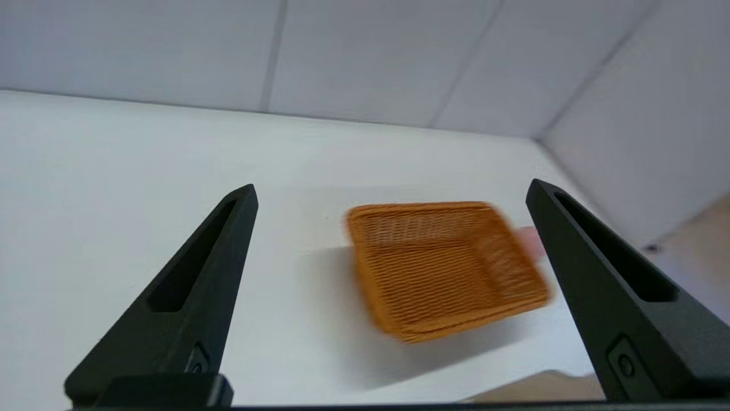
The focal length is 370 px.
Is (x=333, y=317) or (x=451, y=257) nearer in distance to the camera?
(x=333, y=317)

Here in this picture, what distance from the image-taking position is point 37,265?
390 mm

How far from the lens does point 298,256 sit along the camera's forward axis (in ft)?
1.680

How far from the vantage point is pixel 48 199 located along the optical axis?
1.444 feet

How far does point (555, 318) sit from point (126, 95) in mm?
784

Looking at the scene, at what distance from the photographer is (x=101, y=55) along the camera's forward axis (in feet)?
1.709

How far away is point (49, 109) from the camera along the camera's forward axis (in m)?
0.525

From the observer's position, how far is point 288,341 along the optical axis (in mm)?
432

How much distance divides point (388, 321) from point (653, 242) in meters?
0.711

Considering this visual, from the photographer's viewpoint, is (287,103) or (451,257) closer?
(451,257)

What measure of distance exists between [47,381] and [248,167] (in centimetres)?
35.4

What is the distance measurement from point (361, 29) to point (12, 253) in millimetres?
557

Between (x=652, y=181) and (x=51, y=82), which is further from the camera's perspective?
(x=652, y=181)

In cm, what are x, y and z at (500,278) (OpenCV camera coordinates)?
(20.3, 10.6, 57.3)

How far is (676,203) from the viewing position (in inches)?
29.37

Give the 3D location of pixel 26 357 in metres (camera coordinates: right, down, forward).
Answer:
(-0.319, 0.136, 0.339)

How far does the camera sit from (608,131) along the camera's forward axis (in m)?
0.852
